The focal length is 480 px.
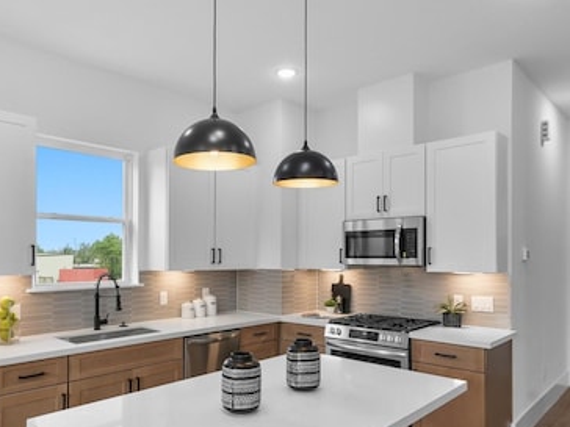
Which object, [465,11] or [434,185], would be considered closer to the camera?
[465,11]

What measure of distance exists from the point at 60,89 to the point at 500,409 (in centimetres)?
404

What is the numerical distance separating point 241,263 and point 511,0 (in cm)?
287

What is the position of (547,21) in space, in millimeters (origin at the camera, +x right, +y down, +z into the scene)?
(1659, -1206, 3327)

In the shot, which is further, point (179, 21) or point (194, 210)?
point (194, 210)

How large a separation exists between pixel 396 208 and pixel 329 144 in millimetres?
1330

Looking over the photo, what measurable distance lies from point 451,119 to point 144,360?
318 cm

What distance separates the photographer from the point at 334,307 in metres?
4.66

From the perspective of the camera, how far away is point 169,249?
3.95 metres

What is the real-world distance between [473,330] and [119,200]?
10.1ft

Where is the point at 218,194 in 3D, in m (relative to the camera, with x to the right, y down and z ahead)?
(-0.62, -0.16, 4.41)

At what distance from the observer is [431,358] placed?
3.49 m

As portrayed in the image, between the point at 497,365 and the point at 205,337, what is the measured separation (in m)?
2.18

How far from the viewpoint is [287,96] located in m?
4.71

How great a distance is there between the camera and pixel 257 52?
12.2ft

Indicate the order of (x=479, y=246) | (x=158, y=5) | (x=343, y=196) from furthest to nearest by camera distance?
(x=343, y=196)
(x=479, y=246)
(x=158, y=5)

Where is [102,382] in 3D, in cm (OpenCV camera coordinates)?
(-122, 113, 306)

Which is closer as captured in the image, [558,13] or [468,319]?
[558,13]

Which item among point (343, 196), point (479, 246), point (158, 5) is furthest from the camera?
point (343, 196)

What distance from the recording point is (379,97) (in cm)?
442

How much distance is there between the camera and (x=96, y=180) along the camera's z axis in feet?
13.0

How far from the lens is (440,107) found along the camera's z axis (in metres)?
4.35

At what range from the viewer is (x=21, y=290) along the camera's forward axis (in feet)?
10.8
